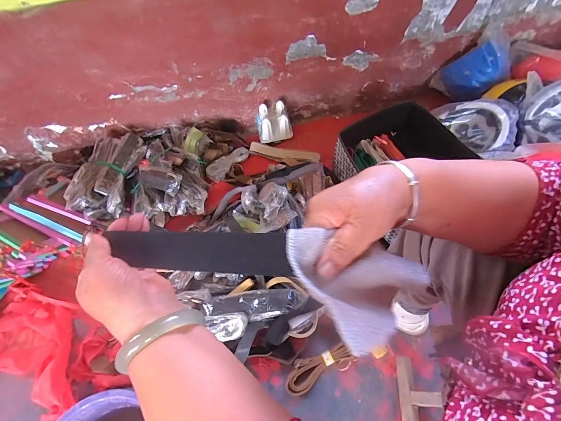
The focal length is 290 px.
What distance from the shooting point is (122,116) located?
100.9 cm

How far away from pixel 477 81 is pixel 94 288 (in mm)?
1257

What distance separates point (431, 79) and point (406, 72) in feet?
0.37

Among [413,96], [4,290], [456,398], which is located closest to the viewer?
[456,398]

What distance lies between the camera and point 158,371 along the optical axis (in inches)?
8.54

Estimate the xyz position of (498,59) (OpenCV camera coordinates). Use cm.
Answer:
(72.0, -49.8, 95.0)

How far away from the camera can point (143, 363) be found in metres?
0.22

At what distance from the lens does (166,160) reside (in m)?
0.90

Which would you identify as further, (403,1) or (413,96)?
(413,96)

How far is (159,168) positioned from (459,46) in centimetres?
111.8

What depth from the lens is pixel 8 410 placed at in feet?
2.35

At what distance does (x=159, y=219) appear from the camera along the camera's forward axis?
0.90 m

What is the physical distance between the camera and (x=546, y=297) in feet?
0.73

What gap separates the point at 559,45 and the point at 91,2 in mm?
1634

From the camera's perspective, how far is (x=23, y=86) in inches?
33.62

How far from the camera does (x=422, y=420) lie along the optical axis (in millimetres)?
645

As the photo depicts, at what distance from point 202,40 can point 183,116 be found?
0.29 metres

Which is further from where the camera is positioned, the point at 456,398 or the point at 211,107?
the point at 211,107

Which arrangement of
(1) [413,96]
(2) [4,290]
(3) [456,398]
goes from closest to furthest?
(3) [456,398] → (2) [4,290] → (1) [413,96]

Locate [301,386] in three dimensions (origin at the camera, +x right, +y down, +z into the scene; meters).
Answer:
(0.049, 0.404, 0.660)

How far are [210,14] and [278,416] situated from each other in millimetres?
944

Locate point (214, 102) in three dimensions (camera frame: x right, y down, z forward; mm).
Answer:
(-237, -391, 1034)
